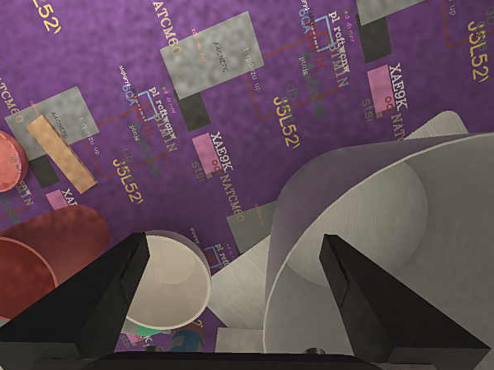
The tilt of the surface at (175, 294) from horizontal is 52°.
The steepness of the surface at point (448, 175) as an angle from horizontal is 81°.
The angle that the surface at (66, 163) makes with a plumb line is 90°.
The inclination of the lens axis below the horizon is 76°.
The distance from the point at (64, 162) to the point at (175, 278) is 211 millimetres.
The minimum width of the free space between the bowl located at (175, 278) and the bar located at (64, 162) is 88 millimetres.
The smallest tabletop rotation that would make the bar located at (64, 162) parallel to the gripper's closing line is 57°.
